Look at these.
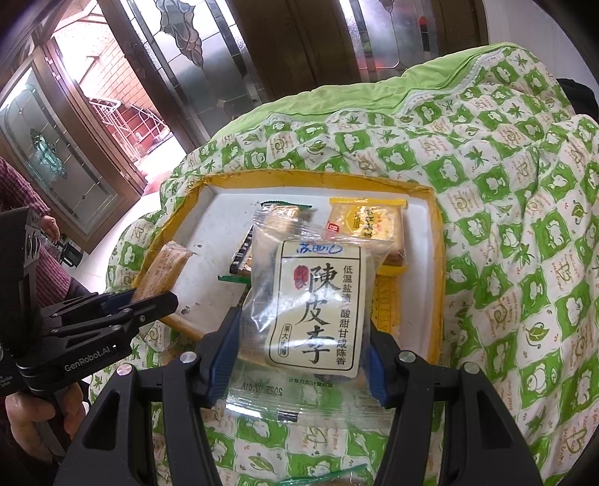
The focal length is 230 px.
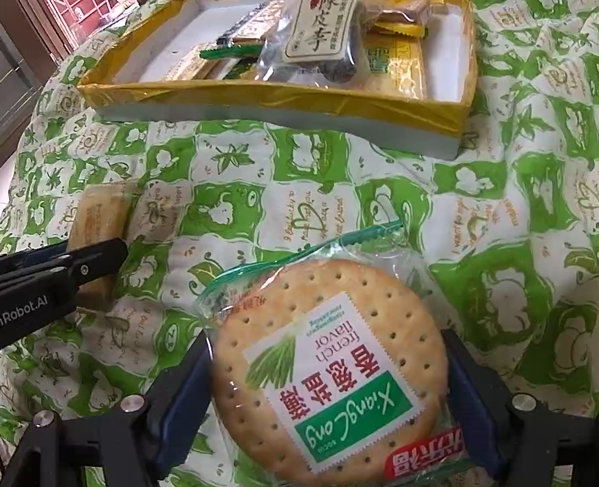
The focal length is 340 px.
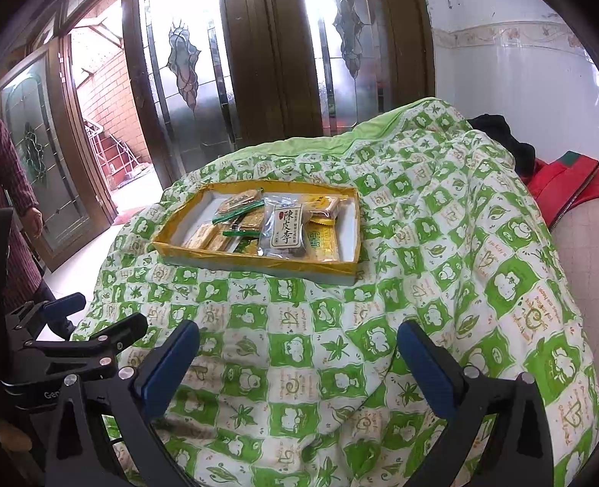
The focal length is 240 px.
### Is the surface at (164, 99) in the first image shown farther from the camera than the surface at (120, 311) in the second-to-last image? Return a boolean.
True

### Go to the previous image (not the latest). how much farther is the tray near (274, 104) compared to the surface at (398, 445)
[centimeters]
9.3 cm

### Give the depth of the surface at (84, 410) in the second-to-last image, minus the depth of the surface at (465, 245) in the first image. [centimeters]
-5.3 cm

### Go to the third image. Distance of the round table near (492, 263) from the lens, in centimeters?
14.5 cm

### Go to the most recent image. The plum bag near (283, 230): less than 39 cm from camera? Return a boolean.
True

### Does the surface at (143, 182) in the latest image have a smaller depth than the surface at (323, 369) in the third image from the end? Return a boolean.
False

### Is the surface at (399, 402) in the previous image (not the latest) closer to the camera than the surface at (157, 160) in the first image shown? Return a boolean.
True

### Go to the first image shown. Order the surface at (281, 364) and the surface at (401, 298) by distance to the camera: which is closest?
The surface at (281, 364)

